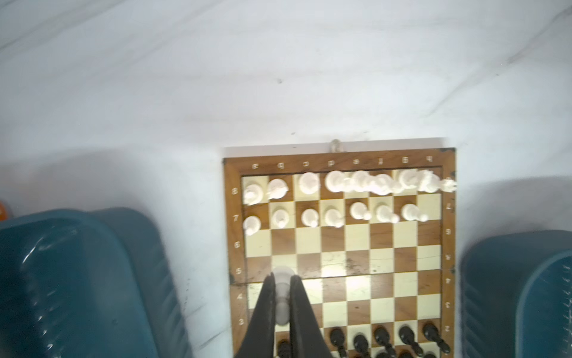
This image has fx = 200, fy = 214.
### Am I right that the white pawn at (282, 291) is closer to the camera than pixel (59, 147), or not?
yes

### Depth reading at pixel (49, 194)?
207 millimeters

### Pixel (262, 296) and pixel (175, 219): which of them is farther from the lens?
pixel (175, 219)

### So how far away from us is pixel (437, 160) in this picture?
207 millimeters

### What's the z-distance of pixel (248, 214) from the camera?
201 millimeters

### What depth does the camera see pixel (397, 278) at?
211 millimeters

